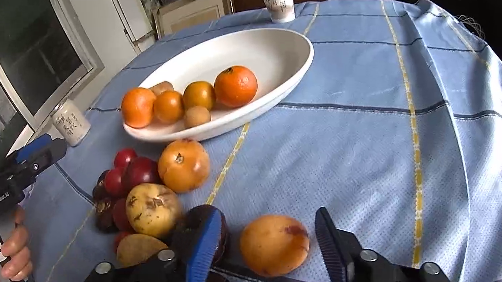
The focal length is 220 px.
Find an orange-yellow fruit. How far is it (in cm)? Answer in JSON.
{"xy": [273, 250], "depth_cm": 11.4}
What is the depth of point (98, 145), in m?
0.30
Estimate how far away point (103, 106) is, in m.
0.41
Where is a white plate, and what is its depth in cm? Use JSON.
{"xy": [267, 53], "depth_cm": 30.9}
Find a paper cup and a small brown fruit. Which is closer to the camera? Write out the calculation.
Paper cup: at (278, 3), depth ≈ 39.4 cm
Small brown fruit: at (197, 116), depth ≈ 20.2 cm
Comparison: 20.2 < 39.4
Closer to the camera: small brown fruit
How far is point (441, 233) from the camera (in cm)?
10.5
